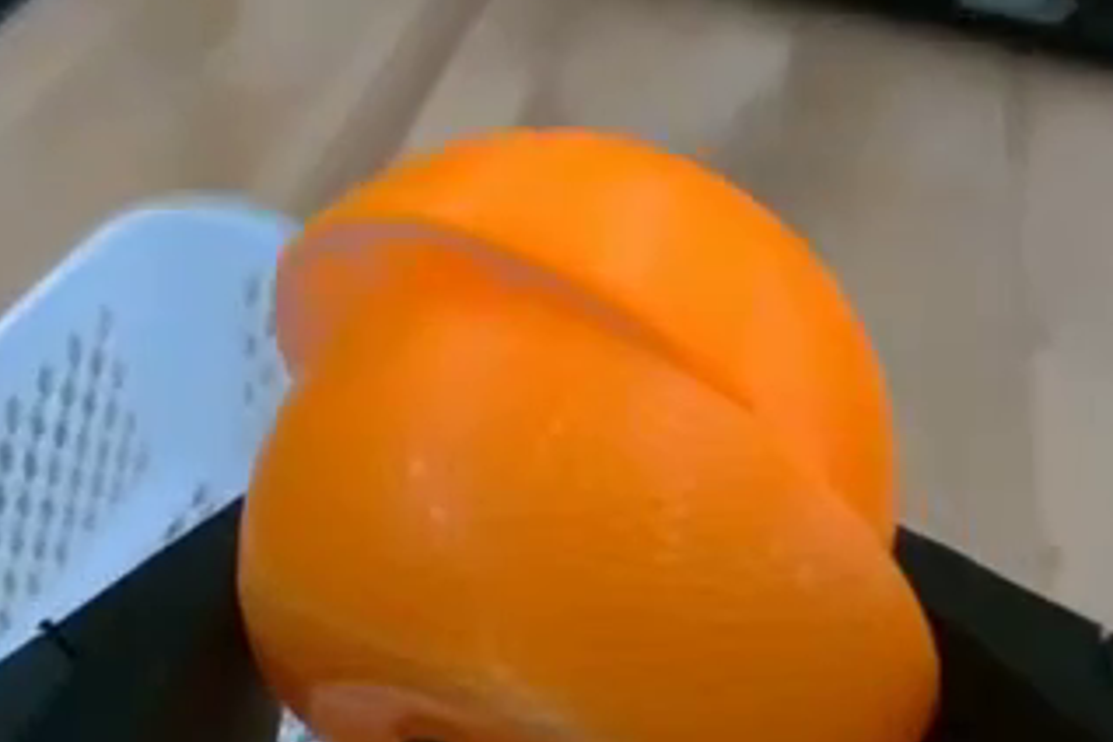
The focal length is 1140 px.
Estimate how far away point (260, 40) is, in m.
0.465
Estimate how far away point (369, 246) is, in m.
0.084
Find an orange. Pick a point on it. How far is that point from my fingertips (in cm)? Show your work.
Where the fingertips would meet: pixel (529, 535), depth ~ 10.9 cm
Orange: pixel (589, 519), depth ~ 6.9 cm
Ahead = object depth - fingertip depth = 6.9 - 10.9 = -4.0 cm
Right of the fingertips ~ 0.0 cm
Down from the fingertips ~ -0.8 cm
Total distance = sqrt(ahead**2 + right**2 + down**2) = sqrt((-4.0)**2 + 0.0**2 + (-0.8)**2) = 4.1 cm
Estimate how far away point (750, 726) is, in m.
0.069
